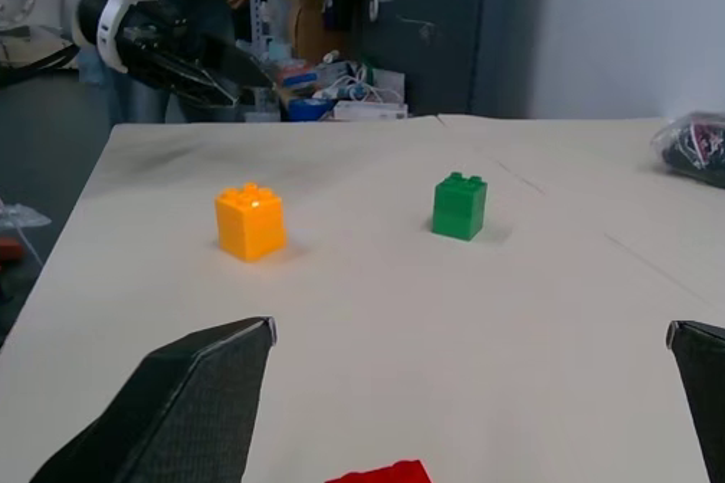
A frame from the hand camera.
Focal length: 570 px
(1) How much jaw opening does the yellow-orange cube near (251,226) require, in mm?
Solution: Around 41 mm
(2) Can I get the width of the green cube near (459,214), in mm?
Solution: Around 37 mm
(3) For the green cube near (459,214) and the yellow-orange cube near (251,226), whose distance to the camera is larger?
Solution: The green cube
